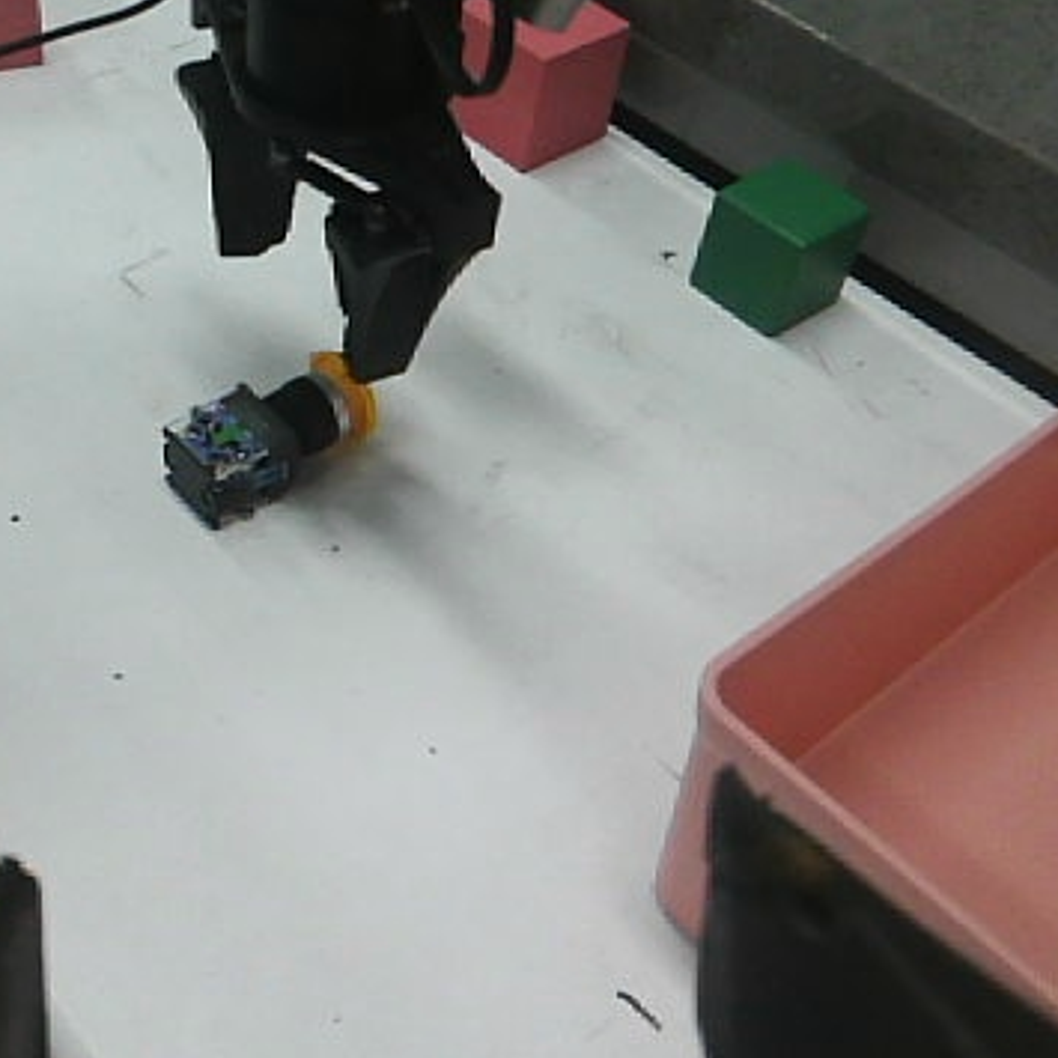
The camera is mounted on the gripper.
<question>In this picture, how far from the camera is the green cube at (782, 236)?</question>
<answer>60.6 cm</answer>
<question>Is the width of the green cube at (782, 236) above 3 cm?</question>
<answer>Yes</answer>
<question>What's the length of the vector from the green cube at (782, 236) to the pink tray at (1029, 713)?</question>
<answer>21.7 cm</answer>
